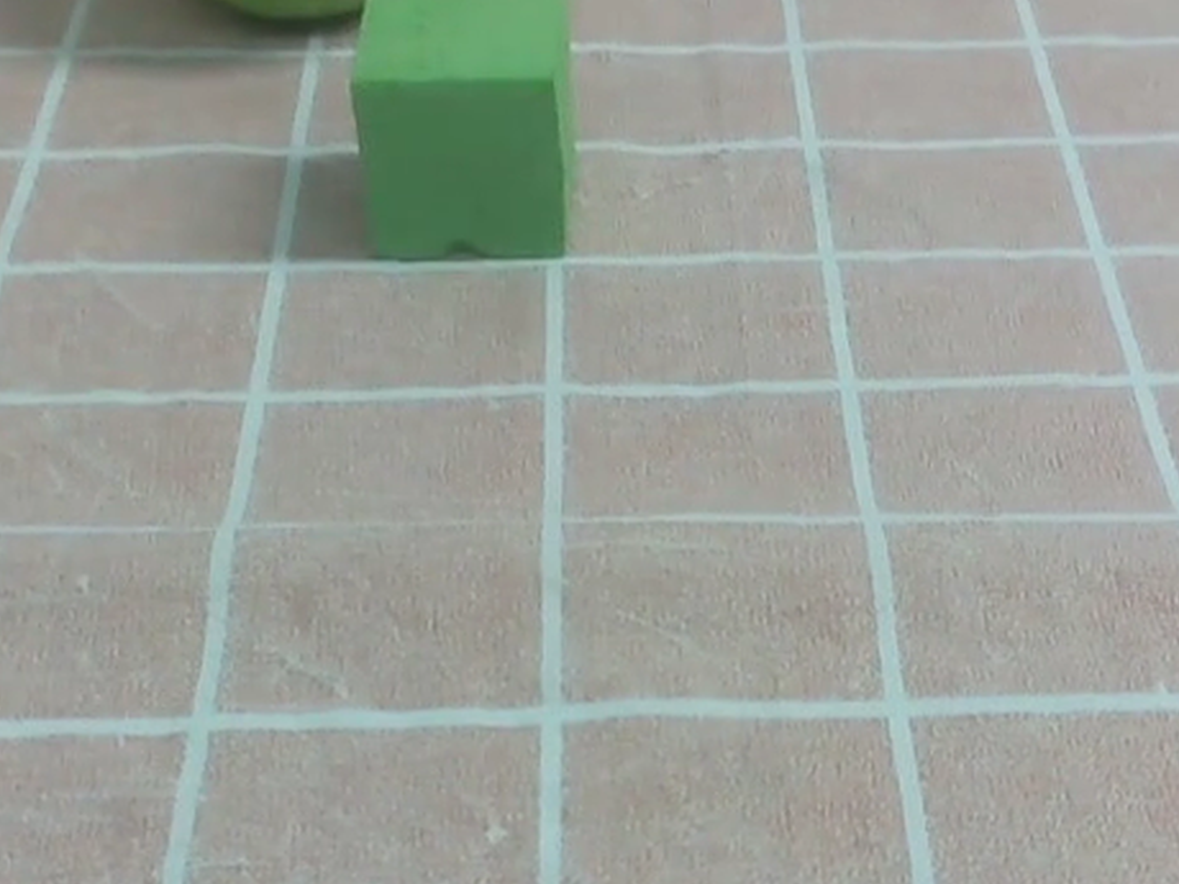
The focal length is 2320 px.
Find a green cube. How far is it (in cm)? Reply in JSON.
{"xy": [460, 124], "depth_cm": 38.7}
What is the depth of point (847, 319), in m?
0.39
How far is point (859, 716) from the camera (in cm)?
32.1
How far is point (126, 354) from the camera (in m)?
0.38
